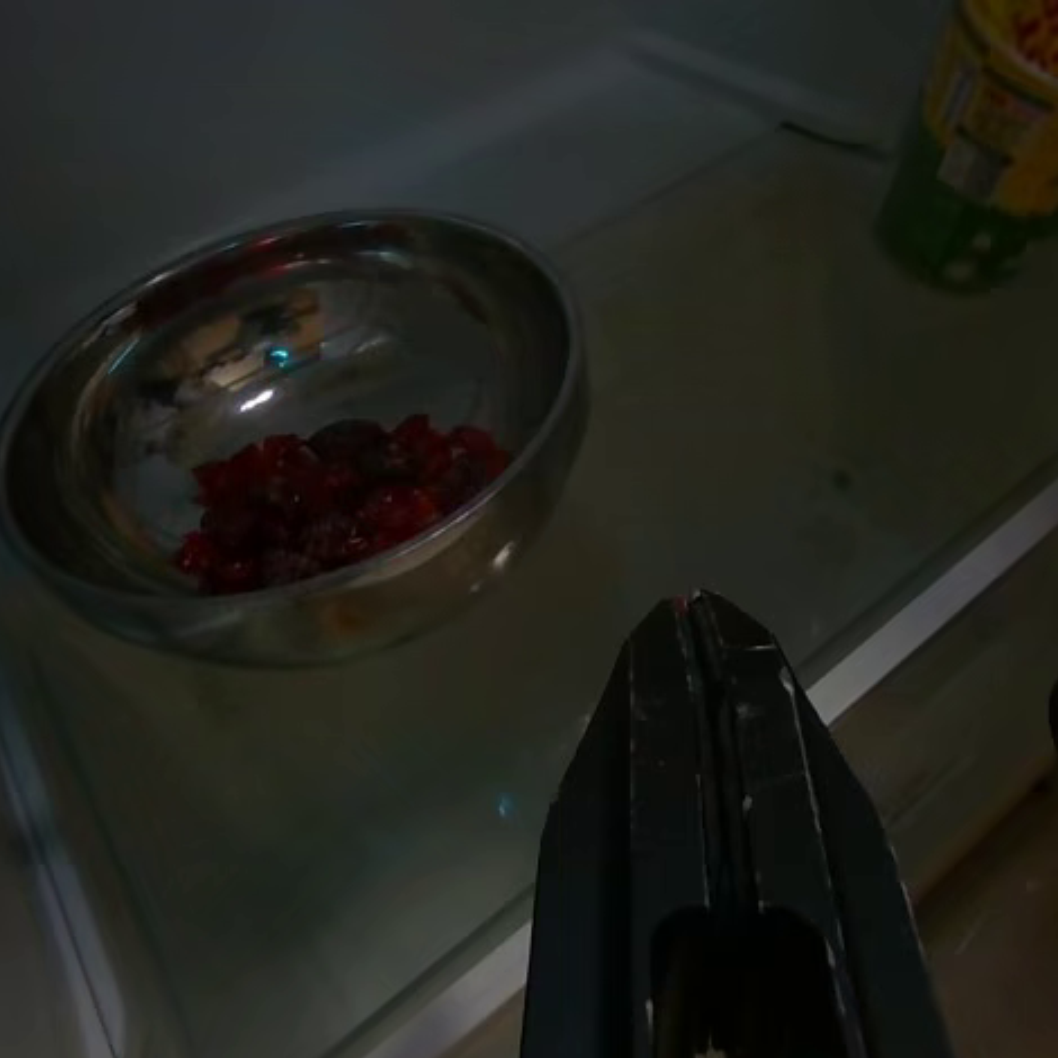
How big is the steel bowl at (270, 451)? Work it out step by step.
Actual size ≈ 16.1 cm
Endpoints: (3, 530), (582, 361)
Size in pixels = √((582 − 3)² + (530 − 361)²) = 603 px
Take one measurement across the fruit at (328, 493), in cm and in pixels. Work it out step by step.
Actual size ≈ 10.3 cm
Endpoints: (181, 543), (493, 439)
Size in pixels = √((493 − 181)² + (543 − 439)²) = 329 px
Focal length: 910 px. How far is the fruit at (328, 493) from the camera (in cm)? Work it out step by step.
Depth = focal length × actual size ÷ size in pixels = 910 × 10.3 ÷ 329 = 28.5 cm
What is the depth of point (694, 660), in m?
0.09
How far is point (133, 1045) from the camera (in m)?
0.23
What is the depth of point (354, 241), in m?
0.31
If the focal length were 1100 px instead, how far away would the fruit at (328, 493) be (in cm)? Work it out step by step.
Depth = focal length × actual size ÷ size in pixels = 1100 × 10.3 ÷ 329 = 34.4 cm
